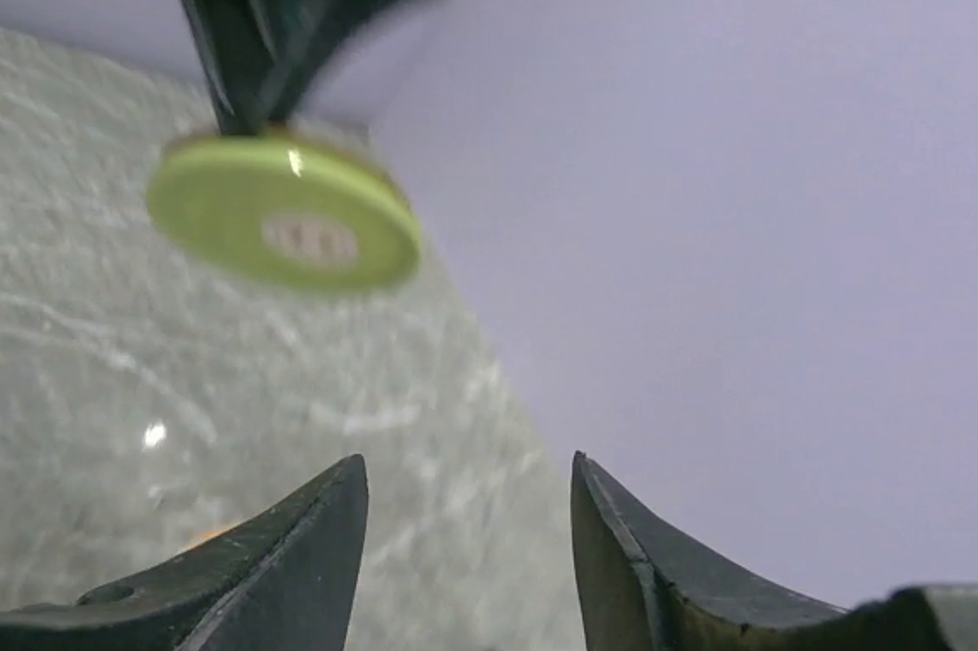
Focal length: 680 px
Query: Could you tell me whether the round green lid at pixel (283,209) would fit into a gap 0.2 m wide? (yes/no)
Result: Yes.
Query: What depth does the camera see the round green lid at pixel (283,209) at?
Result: 24.9 cm.
